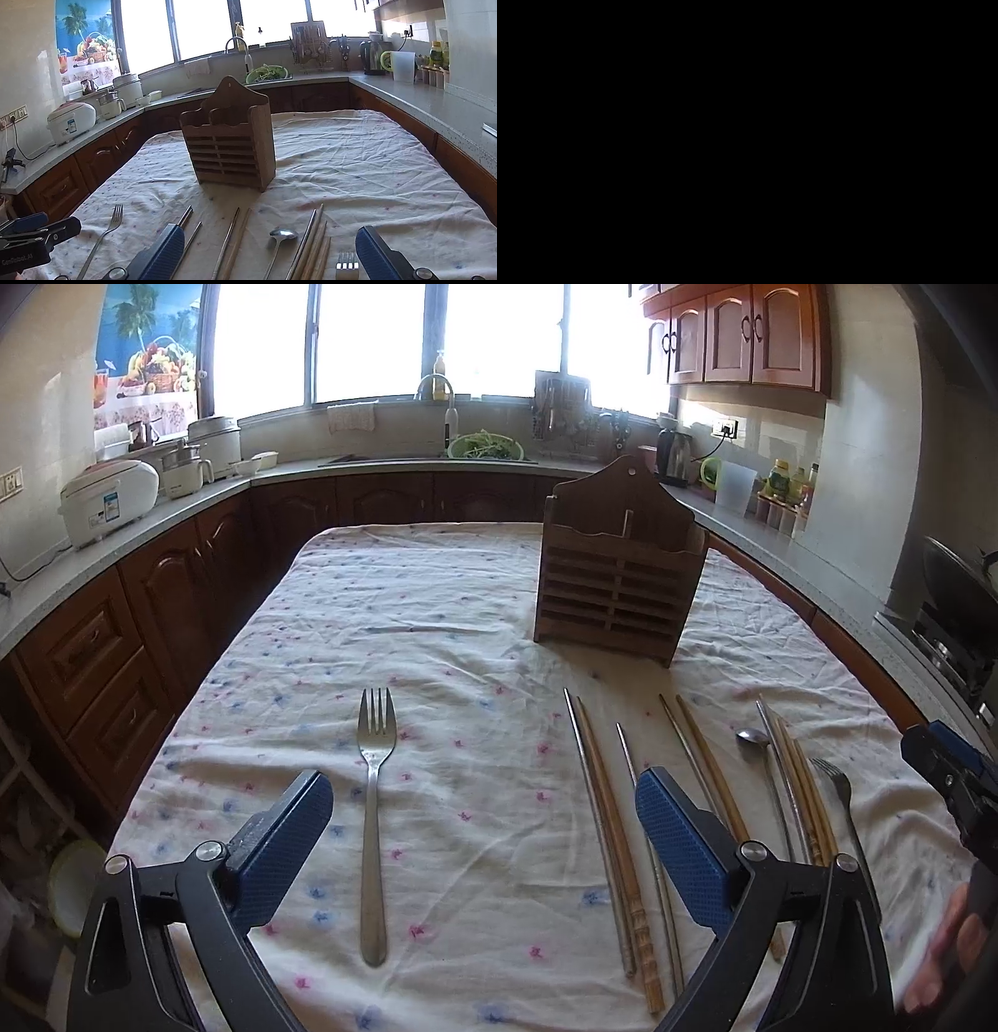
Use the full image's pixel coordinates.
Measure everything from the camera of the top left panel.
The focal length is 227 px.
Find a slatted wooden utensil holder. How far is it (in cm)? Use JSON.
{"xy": [229, 146], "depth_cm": 35.4}
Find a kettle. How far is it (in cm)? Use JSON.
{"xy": [373, 58], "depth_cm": 120.4}
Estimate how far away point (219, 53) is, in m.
1.862
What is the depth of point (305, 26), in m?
1.466
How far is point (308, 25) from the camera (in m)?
1.467
